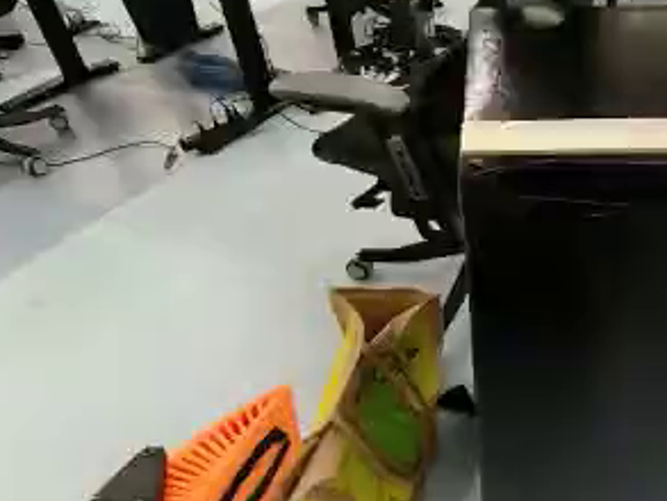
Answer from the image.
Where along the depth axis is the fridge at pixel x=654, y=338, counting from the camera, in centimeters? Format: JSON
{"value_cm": 41.8}

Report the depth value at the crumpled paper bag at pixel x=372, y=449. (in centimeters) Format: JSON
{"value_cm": 91.3}

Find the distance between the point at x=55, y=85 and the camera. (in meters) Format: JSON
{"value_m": 3.232}

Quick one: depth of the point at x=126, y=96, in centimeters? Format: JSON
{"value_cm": 302.1}

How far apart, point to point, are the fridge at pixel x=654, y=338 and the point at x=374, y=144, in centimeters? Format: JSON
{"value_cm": 80.4}

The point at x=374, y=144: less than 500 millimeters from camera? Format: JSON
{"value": false}

